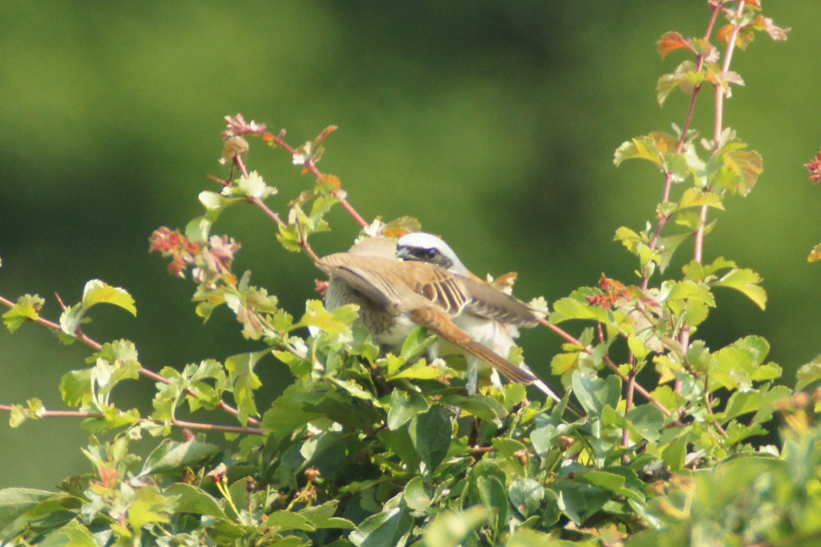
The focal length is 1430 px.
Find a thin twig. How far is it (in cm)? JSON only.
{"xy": [606, 360], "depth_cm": 60.0}
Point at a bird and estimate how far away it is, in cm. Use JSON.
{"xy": [419, 301], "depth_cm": 69.3}
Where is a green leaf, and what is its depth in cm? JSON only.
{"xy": [176, 456], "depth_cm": 58.8}
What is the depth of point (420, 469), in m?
0.57
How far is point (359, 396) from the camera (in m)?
0.56
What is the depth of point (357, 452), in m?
0.59
